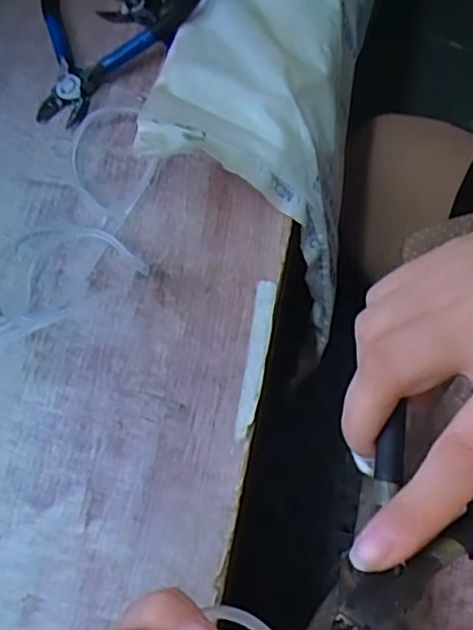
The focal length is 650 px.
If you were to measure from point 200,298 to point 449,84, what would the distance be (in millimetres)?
1027

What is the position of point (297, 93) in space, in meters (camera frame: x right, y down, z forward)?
(0.033, -0.119, 0.345)

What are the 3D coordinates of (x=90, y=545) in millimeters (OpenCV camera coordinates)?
(-65, 104, 300)

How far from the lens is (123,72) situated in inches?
14.90

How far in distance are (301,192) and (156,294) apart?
9.1 cm

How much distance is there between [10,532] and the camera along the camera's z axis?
1.011ft

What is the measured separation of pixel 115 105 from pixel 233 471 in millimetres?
211

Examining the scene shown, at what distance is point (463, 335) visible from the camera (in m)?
0.20

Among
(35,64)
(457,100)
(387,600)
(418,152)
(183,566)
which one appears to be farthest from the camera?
(457,100)

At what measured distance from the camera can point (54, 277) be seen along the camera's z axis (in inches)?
13.63

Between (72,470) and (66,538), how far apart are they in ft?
0.10

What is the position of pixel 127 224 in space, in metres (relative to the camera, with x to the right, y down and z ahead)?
(-0.058, -0.049, 0.350)

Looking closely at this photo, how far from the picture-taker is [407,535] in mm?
184

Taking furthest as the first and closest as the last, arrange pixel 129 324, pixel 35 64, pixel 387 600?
pixel 35 64
pixel 129 324
pixel 387 600

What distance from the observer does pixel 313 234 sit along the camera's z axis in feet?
1.17

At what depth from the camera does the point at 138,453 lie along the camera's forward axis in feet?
1.02

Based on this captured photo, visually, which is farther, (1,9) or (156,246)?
(1,9)

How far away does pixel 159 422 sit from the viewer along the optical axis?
12.33 inches

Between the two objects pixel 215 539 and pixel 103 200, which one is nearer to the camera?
pixel 215 539

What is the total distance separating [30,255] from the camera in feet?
1.16

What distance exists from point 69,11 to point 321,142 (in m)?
0.18

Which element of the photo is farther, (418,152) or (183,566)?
(418,152)

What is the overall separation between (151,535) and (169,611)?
0.12 meters
